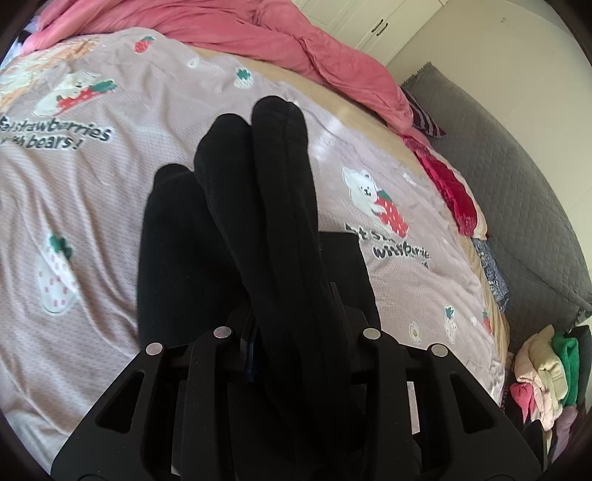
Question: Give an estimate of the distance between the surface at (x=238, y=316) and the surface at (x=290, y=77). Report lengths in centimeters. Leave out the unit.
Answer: 83

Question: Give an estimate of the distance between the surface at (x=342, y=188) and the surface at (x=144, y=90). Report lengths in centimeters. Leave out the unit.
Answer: 37

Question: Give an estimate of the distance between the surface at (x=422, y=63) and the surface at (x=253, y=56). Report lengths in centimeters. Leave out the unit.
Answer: 217

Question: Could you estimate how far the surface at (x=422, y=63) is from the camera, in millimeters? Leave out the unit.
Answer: 1622

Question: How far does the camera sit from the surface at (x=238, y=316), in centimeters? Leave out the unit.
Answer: 9

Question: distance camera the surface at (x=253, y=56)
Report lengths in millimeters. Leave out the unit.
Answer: 609

